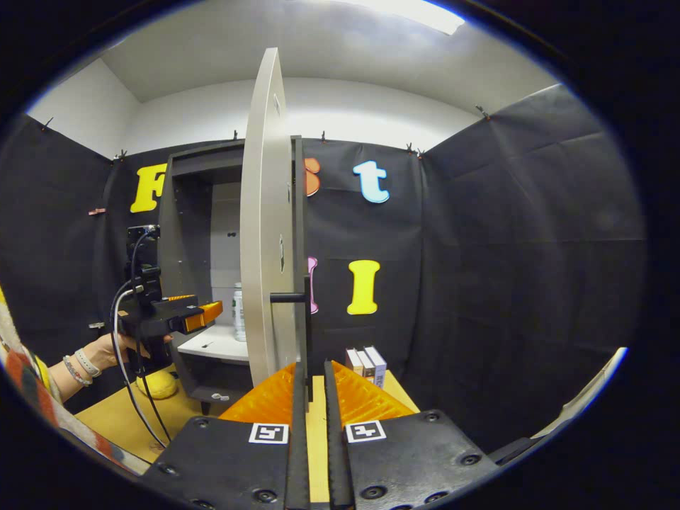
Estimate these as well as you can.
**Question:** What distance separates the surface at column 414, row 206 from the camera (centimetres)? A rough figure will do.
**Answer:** 119 cm.

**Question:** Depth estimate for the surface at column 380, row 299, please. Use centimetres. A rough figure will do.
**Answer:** 111 cm.

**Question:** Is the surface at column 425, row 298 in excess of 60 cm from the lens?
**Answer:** Yes.

